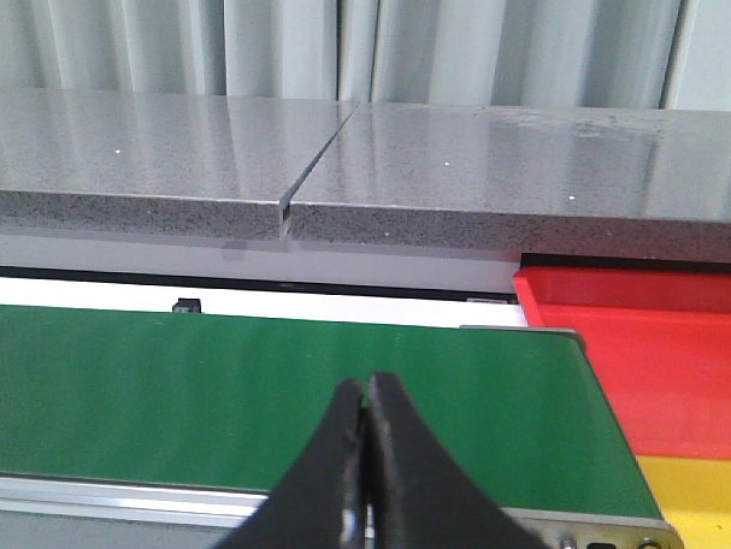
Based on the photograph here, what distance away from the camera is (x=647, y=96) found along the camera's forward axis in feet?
3.52

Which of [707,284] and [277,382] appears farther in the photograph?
[707,284]

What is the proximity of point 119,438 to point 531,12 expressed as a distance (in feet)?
3.41

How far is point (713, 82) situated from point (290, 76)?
0.75m

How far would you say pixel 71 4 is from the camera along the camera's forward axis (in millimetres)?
1096

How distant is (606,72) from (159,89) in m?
0.85

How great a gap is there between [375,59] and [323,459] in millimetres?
1070

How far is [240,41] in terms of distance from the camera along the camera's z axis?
1.08m

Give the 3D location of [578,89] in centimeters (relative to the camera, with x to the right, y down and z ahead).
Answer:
(38.8, -33.7, 108.3)

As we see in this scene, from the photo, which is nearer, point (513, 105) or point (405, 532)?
point (405, 532)

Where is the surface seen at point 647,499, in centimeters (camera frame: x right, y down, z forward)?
(12.2, 9.7, 26.2)

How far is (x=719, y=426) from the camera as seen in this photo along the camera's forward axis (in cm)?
42.3

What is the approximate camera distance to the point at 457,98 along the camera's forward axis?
1102 mm

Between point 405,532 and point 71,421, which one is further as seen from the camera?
point 71,421

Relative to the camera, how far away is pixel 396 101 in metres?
1.11

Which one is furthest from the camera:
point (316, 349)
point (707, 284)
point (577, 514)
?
point (707, 284)

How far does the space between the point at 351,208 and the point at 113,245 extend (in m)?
0.24

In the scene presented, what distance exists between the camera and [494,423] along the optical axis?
1.002 ft

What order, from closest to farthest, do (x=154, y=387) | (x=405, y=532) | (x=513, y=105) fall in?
(x=405, y=532), (x=154, y=387), (x=513, y=105)

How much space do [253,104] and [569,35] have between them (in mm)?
572

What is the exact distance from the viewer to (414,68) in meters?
1.09

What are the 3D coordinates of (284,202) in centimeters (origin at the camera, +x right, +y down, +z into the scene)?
(-7.5, -6.7, 55.0)

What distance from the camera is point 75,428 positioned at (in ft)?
0.97
